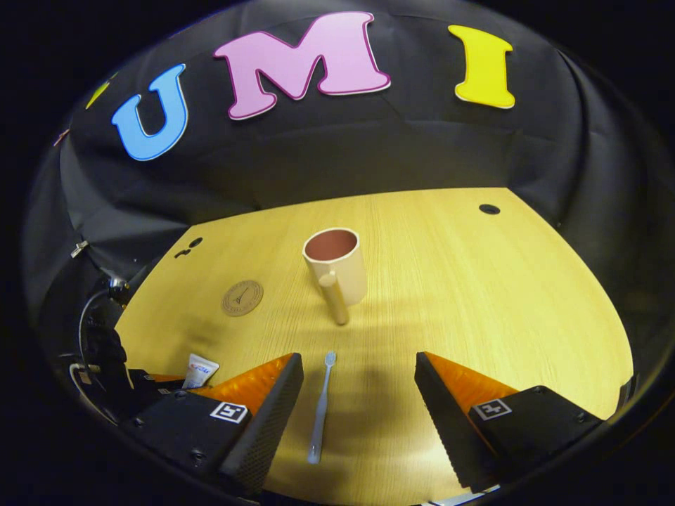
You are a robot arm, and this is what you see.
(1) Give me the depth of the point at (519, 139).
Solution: 14.8 in
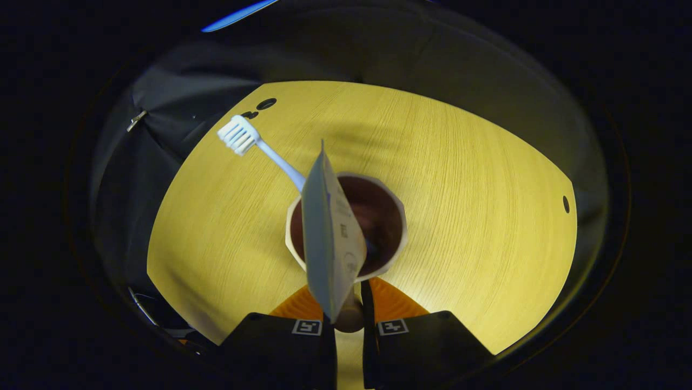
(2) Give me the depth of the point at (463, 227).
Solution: 7.6 in
